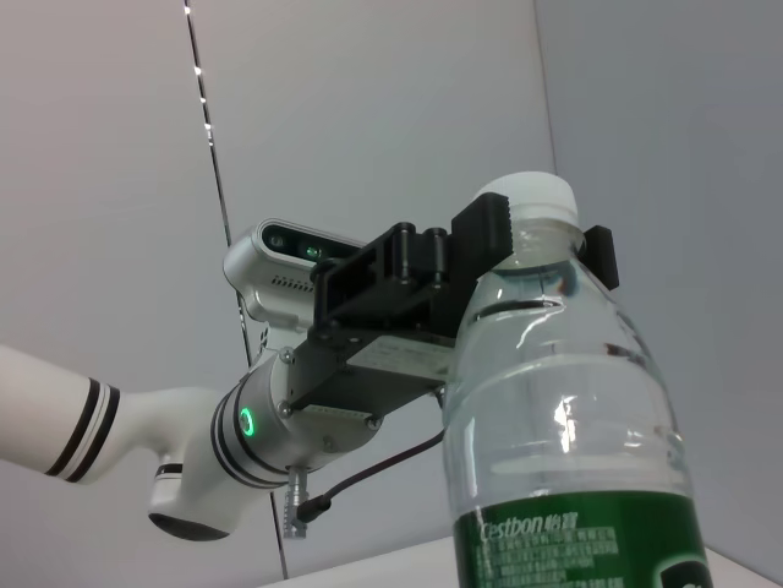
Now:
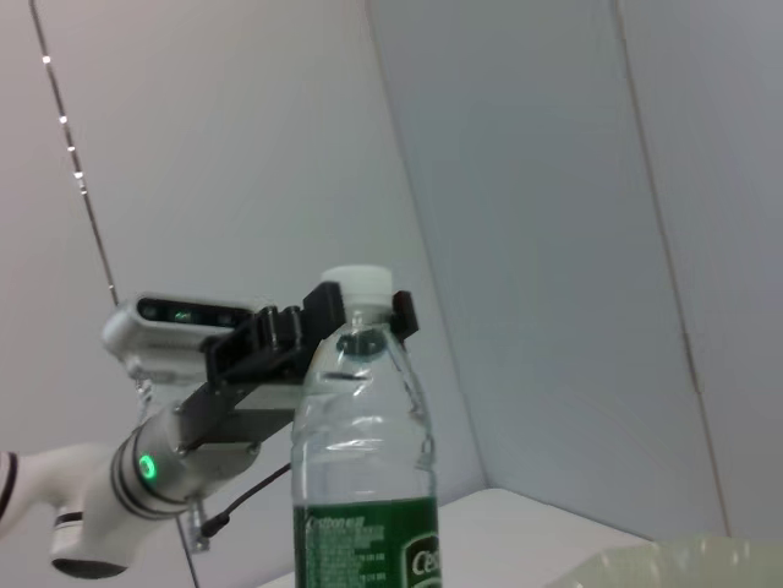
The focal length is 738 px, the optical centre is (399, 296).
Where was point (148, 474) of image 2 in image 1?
[248, 432]
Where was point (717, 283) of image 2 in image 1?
out of view
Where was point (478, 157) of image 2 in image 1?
[655, 117]
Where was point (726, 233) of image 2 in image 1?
out of view
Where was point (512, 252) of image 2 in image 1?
[681, 233]
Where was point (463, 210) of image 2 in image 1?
[625, 179]
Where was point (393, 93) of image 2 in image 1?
[557, 41]
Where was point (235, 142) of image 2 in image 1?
[377, 83]
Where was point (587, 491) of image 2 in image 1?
[738, 521]
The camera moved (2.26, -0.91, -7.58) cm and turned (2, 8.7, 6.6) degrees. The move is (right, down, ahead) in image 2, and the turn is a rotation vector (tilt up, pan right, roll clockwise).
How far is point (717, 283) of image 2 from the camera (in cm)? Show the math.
Match in image 1: out of view, so can't triangulate
Estimated depth ≈ 54.1 cm
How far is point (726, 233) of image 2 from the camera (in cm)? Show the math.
Match in image 1: out of view, so can't triangulate
Estimated depth ≈ 52.3 cm
